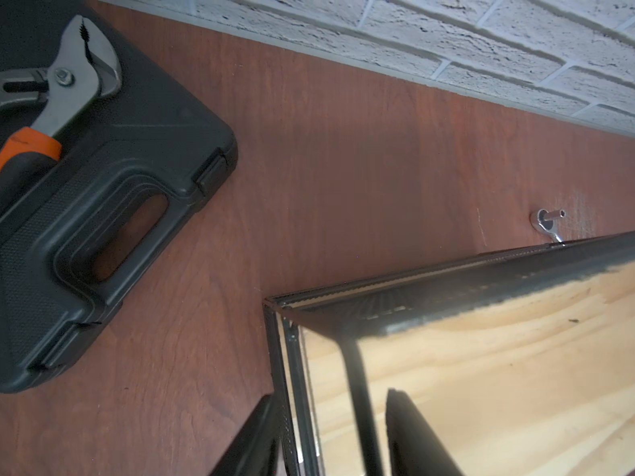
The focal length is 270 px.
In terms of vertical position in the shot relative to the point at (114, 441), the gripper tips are further up.
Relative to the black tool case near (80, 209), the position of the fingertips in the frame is lower.
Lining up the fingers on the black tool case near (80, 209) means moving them 18.1 cm left and 2.3 cm up.
